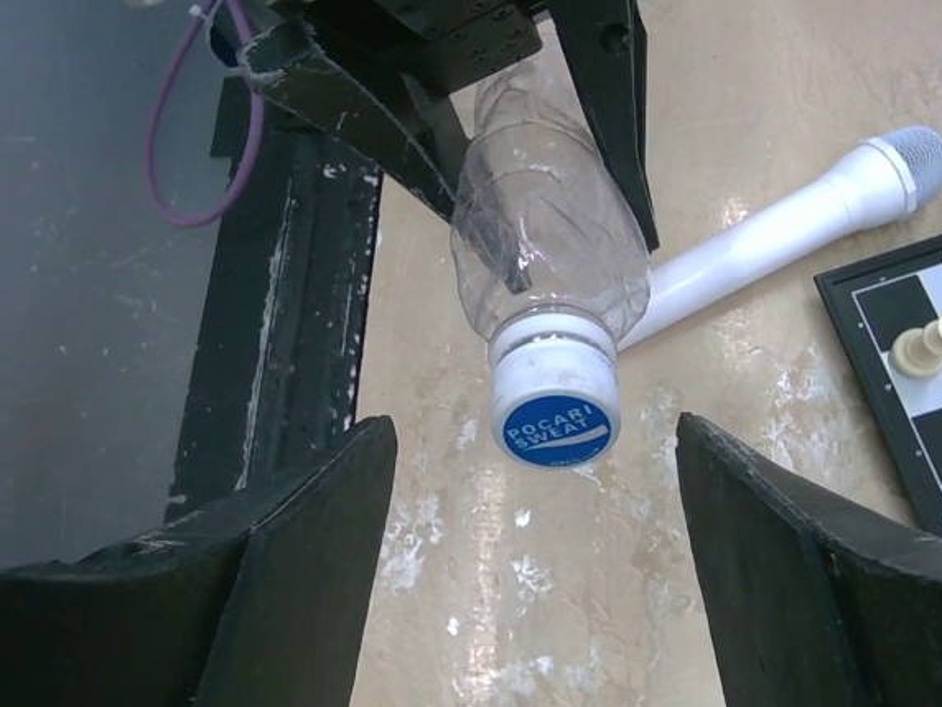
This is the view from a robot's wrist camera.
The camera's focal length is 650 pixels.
[request] If this picture were projected onto a translucent screen, which side would the white microphone be on for someone watching from behind it: left or right?
[reply] left
[request] Sweeping a ruler's edge top-to-bottom across the picture, which object does it meet first, the bottle located at column 547, row 243 or the cap located at column 554, row 383?
[reply] the bottle
[request] If I tell someone standing where the camera is to look left of the white microphone to find the cap located at column 554, row 383, is that correct advice?
[reply] yes
[request] If the cap located at column 554, row 383 gets picked up only if it is not closer to the camera than the white microphone, does the cap located at column 554, row 383 get picked up?
[reply] no
